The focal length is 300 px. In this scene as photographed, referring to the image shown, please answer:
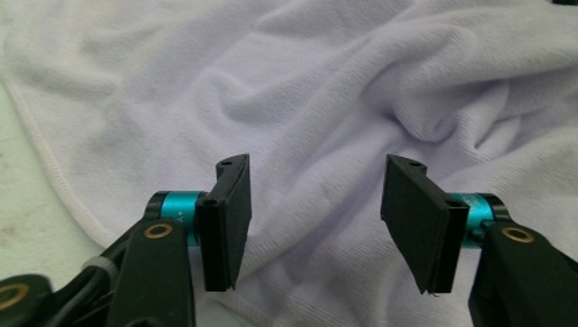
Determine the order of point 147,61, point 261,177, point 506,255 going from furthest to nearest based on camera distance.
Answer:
point 147,61 > point 261,177 > point 506,255

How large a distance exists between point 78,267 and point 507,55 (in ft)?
0.825

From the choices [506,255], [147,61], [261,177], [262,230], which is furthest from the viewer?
[147,61]

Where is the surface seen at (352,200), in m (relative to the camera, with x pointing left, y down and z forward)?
(-0.033, 0.019, 0.154)

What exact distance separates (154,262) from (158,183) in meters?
0.115

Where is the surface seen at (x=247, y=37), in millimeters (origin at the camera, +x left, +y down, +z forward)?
(32, -97, 226)

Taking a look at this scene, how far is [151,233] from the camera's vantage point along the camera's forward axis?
0.217 feet

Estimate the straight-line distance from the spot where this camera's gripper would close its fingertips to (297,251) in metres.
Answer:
0.046

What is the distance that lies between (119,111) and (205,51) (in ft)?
0.244

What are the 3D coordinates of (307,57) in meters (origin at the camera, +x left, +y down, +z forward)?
(-0.013, -0.076, 0.213)

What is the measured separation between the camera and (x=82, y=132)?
0.181m

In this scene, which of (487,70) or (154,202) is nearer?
(154,202)

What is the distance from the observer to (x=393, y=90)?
0.175 m

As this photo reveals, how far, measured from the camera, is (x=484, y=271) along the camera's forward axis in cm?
6.8

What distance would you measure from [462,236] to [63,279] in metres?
0.164

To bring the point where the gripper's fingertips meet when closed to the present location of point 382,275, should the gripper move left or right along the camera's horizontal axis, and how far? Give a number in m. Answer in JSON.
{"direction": "right", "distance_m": 0.031}

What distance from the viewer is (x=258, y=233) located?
13.6cm

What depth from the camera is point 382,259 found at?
0.410ft

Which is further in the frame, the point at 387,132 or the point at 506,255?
the point at 387,132

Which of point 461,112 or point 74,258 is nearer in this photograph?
point 74,258

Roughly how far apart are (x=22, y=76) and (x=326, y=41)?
220 mm

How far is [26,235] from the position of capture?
0.147 meters

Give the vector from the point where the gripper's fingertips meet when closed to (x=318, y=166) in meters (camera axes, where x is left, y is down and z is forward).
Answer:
(-0.006, -0.006, 0.049)

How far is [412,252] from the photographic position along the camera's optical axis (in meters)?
0.085

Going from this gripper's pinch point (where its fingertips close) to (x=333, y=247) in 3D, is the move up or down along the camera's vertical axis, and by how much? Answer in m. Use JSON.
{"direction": "down", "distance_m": 0.033}

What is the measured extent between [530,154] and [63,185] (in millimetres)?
259

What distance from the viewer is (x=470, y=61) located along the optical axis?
16.6cm
